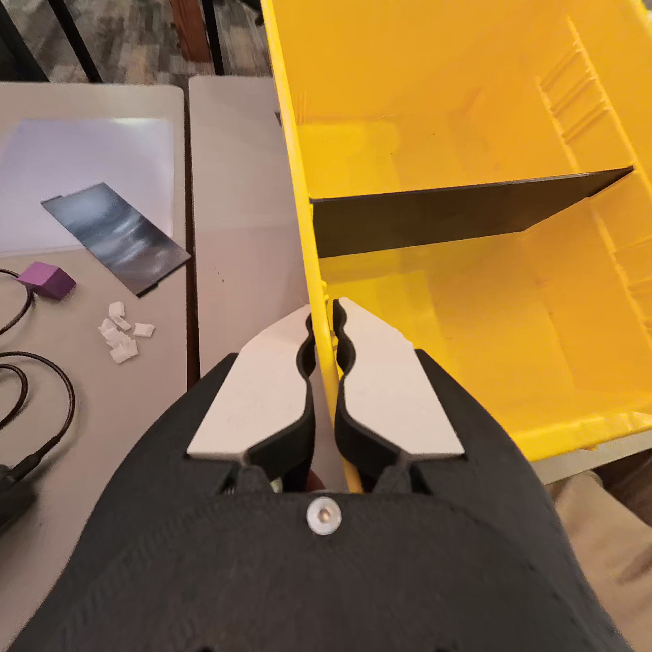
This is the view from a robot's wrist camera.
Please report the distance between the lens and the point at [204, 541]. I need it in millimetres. 46 millimetres
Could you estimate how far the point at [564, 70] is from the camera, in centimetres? 18.1 centimetres
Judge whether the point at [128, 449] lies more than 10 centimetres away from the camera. yes
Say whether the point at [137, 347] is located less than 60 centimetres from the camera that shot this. yes
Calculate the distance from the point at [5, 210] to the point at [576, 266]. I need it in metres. 0.581 metres
